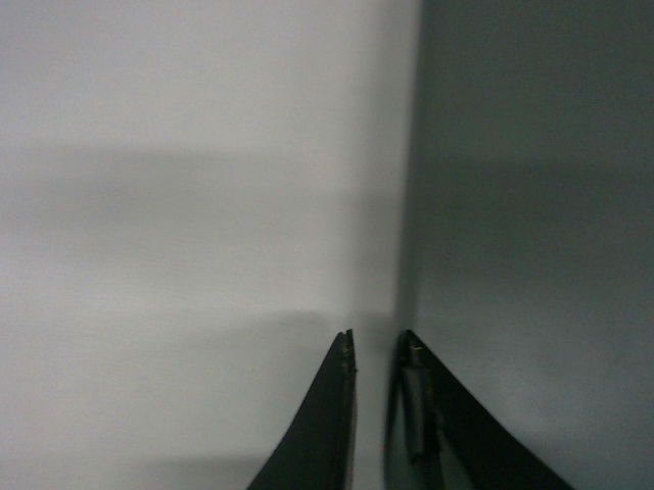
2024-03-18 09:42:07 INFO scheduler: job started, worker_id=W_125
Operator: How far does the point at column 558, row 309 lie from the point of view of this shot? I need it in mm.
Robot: 106 mm
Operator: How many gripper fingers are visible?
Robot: Two gripper fingers are visible.
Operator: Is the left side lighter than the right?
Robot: Yes, the left side is lighter than the right.
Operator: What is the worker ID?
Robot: W_125
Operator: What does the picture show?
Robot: A blurry close view of a pale surface beside a dark grey one, with a dark gripper's pointed fingers at the bottom.
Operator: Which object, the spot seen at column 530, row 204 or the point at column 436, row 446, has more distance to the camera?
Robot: the spot seen at column 530, row 204
